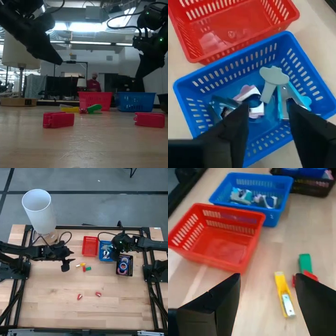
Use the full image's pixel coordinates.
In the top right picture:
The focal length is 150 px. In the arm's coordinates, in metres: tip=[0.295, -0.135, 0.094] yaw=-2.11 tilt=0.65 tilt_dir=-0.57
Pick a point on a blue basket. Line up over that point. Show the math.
Blue basket: at (319, 95)
Where the gripper would land: (261, 118)
Gap right in the image: about 0.069 m
Gap up in the image: about 0.025 m
Image right, in the arm's axes = (cos(yaw), sin(yaw)) = (cos(-2.11), sin(-2.11)) = (-0.513, -0.858)
Image up, in the arm's axes = (-sin(yaw), cos(yaw)) = (0.858, -0.513)
Move = gap right * image right + gap up * image up = 0.069 * (-0.513, -0.858) + 0.025 * (0.858, -0.513) = (-0.014, -0.072) m
New position = tip + move = (0.295, -0.135) + (-0.014, -0.072) = (0.281, -0.207) m
Distance to move = sqrt((-0.014)^2 + (-0.072)^2) = 0.073 m
Lined up before the move (within 0.02 m)? 0.073 >= 0.02, so no
